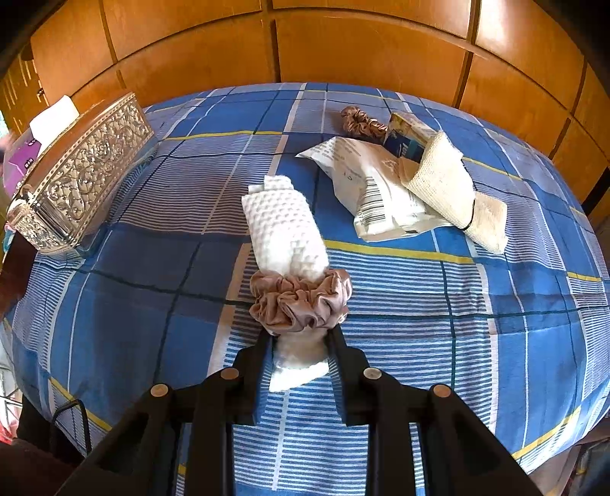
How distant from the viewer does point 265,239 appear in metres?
0.115

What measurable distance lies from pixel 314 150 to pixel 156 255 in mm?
145

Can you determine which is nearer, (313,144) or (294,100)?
(313,144)

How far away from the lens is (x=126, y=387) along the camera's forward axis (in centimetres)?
10.1

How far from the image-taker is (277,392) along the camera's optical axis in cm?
10.7

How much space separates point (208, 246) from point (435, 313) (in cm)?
15.6

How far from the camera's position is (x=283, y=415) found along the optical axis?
0.330ft

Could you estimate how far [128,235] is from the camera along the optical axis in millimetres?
159

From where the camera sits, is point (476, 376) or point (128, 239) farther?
point (128, 239)

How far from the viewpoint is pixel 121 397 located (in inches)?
3.85

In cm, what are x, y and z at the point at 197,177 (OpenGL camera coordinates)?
(-9.8, 8.5, -19.7)

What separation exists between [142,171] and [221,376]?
24.8 centimetres

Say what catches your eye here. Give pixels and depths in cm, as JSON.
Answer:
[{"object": "white towel", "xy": [284, 229], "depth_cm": 11.6}, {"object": "bed", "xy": [496, 324], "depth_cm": 11.5}]

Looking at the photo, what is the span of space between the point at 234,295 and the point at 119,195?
0.169 meters

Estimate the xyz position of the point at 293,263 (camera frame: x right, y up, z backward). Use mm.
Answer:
(-3, 1, -112)

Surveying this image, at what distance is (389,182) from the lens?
0.138 meters

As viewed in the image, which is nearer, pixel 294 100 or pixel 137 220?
pixel 137 220

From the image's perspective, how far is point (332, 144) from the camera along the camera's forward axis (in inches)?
6.57
